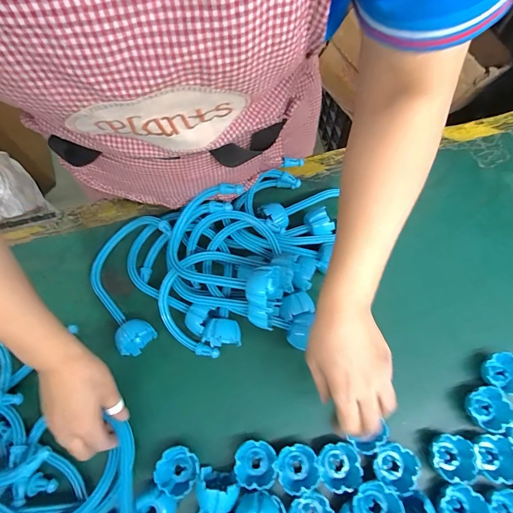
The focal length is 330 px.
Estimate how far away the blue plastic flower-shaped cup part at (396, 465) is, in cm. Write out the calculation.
Edges: (374, 458), (417, 486)
Real size ≈ 6.0 cm
Apparent size = √((417 − 374)² + (486 − 458)²) = 51 px
Depth = focal length × real size / apparent size = 330 × 6.0 / 51 = 38.8 cm
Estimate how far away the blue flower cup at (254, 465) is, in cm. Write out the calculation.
Edges: (251, 440), (251, 490)
Real size ≈ 5.9 cm
Apparent size = 490 − 440 = 50 px
Depth = focal length × real size / apparent size = 330 × 5.9 / 50 = 38.9 cm
